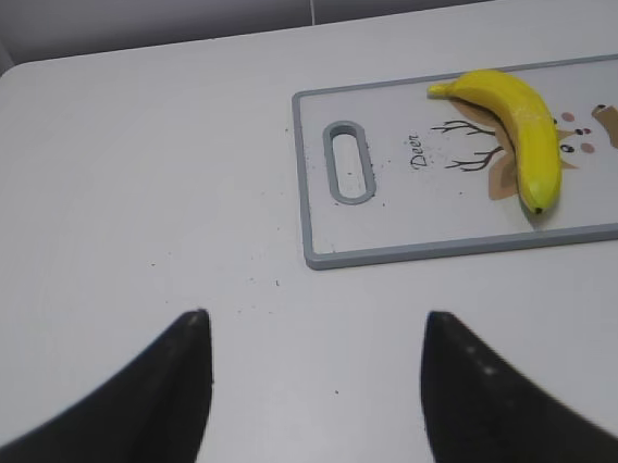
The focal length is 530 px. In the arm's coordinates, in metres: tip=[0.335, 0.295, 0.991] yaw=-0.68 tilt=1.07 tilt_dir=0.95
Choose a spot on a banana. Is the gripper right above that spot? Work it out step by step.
Banana: pixel (497, 91)
Where the gripper would land: below the picture
Gap right in the picture ≈ 0.151 m
Gap up in the picture ≈ 0.349 m
Picture right, in the arm's axes = (cos(yaw), sin(yaw)) = (cos(-0.68), sin(-0.68)) = (0.778, -0.629)
Picture up, in the arm's axes = (-sin(yaw), cos(yaw)) = (0.629, 0.778)
Move = gap right × picture right + gap up × picture up = 0.151 × (0.778, -0.629) + 0.349 × (0.629, 0.778) = (0.337, 0.177) m
Goal = tip + move = (0.335, 0.295) + (0.337, 0.177) = (0.672, 0.472) m
Length of the move = √(0.337² + 0.177²) = 0.381 m
Lined up (within 0.02 m)? 0.381 ≥ 0.02, so no
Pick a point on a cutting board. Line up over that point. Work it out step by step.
Cutting board: pixel (408, 175)
Where the gripper would land: below the picture
Gap right in the picture ≈ 0.063 m
Gap up in the picture ≈ 0.275 m
Picture right, in the arm's axes = (cos(yaw), sin(yaw)) = (cos(-0.68), sin(-0.68)) = (0.778, -0.629)
Picture up, in the arm's axes = (-sin(yaw), cos(yaw)) = (0.629, 0.778)
Move = gap right × picture right + gap up × picture up = 0.063 × (0.778, -0.629) + 0.275 × (0.629, 0.778) = (0.222, 0.174) m
Goal = tip + move = (0.335, 0.295) + (0.222, 0.174) = (0.557, 0.469) m
Length of the move = √(0.222² + 0.174²) = 0.282 m
Lined up to begin with (within 0.02 m)? 0.282 ≥ 0.02, so no
